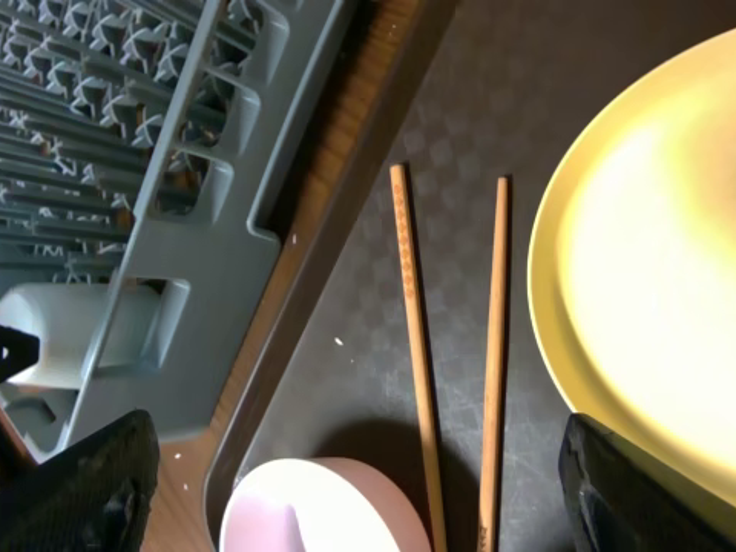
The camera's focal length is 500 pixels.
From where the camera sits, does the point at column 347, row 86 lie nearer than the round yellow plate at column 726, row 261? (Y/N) N
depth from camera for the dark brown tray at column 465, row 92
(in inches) 10.2 in
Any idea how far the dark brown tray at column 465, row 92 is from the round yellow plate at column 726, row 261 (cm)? 14.1 cm
